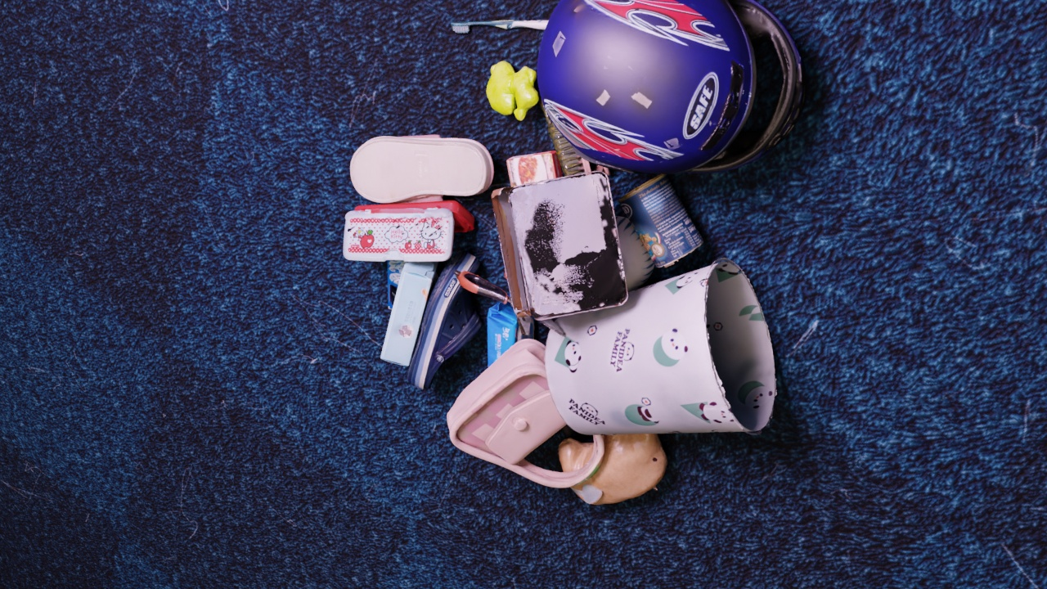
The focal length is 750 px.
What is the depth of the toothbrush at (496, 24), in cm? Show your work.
Edges: (451, 27), (547, 24)
Real span across the view ~ 13.6 cm
Span in pixels = sqrt((547 - 451)**2 + (27 - 24)**2) = 96 px
Distance = focal length * real span / span in pixels = 750 * 13.6 / 96 = 106.2 cm
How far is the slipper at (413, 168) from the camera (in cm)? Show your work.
Edges: (350, 170), (493, 167)
Real span across the view ~ 22.4 cm
Span in pixels = sqrt((493 - 350)**2 + (170 - 167)**2) = 143 px
Distance = focal length * real span / span in pixels = 750 * 22.4 / 143 = 117.5 cm
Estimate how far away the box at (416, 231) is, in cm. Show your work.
Edges: (344, 229), (473, 229)
Real span across the view ~ 20.4 cm
Span in pixels = 473 - 344 = 129 px
Distance = focal length * real span / span in pixels = 750 * 20.4 / 129 = 118.6 cm
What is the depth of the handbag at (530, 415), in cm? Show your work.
Edges: (485, 370), (584, 482)
Real span across the view ~ 22.7 cm
Span in pixels = sqrt((584 - 485)**2 + (482 - 370)**2) = 149 px
Distance = focal length * real span / span in pixels = 750 * 22.7 / 149 = 114.3 cm
